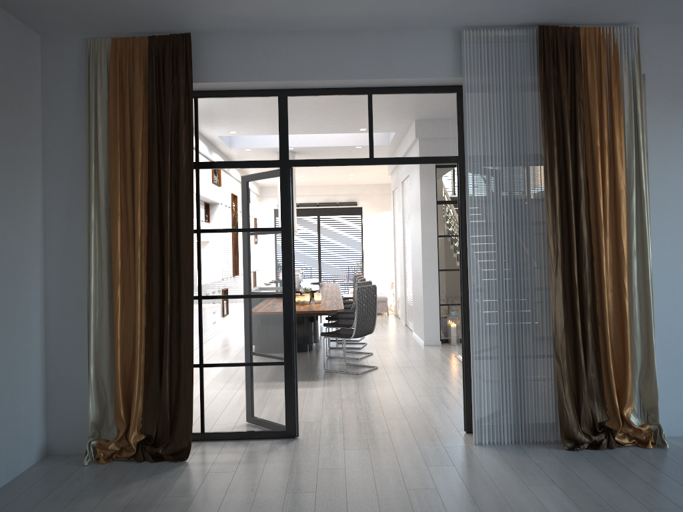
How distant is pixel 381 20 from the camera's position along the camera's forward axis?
4230 mm

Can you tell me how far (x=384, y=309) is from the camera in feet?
42.3

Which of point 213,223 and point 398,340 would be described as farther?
point 398,340

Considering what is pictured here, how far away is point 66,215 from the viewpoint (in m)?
4.35

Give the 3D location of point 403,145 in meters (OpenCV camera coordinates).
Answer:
(0.48, -0.74, 4.61)

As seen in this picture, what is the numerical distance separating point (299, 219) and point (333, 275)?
75.8 inches

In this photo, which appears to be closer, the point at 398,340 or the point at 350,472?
the point at 350,472

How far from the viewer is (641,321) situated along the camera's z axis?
14.1 ft

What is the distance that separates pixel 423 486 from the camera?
3.57 meters

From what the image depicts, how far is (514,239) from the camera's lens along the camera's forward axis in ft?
14.2

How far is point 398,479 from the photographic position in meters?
3.69

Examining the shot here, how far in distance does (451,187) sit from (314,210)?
8.64 m

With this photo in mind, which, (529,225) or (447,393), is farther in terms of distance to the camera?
(447,393)

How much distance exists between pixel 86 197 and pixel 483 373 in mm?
3186

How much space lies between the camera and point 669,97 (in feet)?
14.5

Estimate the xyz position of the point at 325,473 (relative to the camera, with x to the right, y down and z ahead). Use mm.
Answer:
(-101, 1504, 3823)

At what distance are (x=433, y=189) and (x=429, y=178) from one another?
176 millimetres

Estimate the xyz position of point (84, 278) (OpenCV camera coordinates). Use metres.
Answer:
(-1.89, 0.28, 4.34)

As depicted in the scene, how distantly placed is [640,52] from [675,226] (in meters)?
1.32

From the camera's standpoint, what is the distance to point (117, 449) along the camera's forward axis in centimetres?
416

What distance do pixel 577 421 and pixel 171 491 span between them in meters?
2.75

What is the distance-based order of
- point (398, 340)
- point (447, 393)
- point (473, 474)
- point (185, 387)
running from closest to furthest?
point (473, 474) → point (185, 387) → point (447, 393) → point (398, 340)

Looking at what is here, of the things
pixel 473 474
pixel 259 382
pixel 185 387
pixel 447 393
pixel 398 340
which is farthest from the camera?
pixel 398 340
